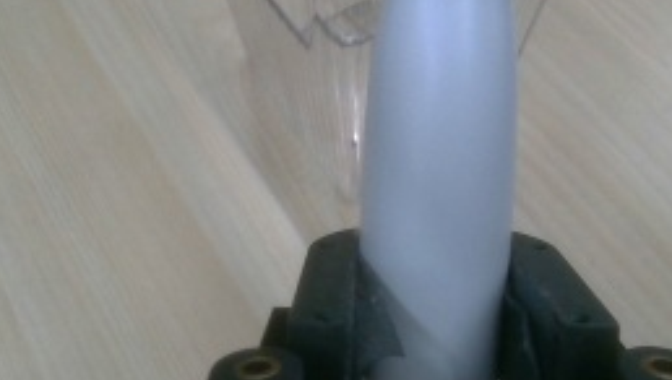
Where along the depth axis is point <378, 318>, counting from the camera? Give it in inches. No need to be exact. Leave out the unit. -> 3
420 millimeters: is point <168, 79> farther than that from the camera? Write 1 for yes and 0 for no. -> 0
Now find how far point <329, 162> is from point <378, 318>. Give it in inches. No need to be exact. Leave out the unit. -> 6
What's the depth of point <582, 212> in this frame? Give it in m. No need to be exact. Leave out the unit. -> 0.24
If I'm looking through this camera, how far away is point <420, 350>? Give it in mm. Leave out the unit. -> 77
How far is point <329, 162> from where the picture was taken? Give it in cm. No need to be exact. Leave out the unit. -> 24
